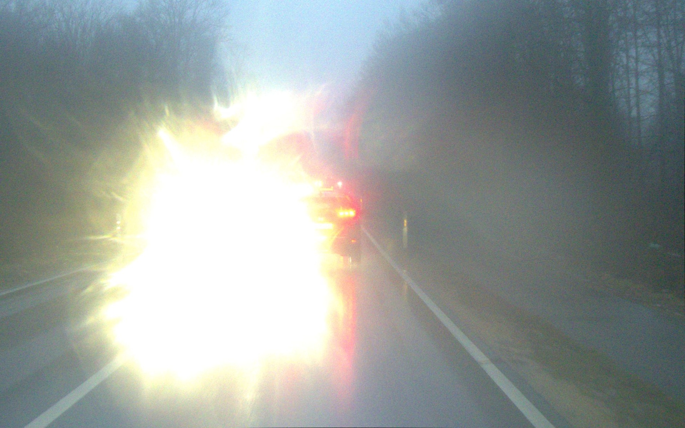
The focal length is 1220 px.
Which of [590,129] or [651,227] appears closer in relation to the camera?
[590,129]

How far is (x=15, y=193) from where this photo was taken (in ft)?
140

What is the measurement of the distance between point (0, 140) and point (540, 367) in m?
35.0

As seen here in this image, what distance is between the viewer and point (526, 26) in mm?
38415

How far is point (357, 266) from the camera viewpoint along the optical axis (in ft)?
82.1

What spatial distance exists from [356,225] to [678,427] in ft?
55.0

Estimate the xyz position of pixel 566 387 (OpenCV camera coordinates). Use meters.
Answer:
(1.81, 1.42, 9.81)

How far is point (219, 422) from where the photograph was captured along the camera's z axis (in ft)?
25.8

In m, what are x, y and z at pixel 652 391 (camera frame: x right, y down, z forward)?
(2.62, 1.52, 10.26)

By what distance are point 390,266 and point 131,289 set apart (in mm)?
12286

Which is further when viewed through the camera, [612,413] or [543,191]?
[543,191]

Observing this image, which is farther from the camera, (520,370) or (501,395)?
(520,370)

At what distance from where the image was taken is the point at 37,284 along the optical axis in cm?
2102

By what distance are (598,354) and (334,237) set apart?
42.6 ft

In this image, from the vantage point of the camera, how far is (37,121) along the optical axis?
43.2m

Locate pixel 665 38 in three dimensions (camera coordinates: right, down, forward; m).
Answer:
(7.34, -3.85, 27.63)

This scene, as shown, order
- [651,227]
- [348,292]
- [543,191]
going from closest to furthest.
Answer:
[348,292]
[651,227]
[543,191]

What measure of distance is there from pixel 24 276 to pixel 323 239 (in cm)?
594

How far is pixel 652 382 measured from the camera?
34.1 ft

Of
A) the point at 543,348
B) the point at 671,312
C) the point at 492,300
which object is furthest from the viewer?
the point at 671,312

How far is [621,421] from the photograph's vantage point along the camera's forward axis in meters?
8.46

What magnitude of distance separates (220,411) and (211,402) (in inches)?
4.8

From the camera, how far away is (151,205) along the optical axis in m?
35.1
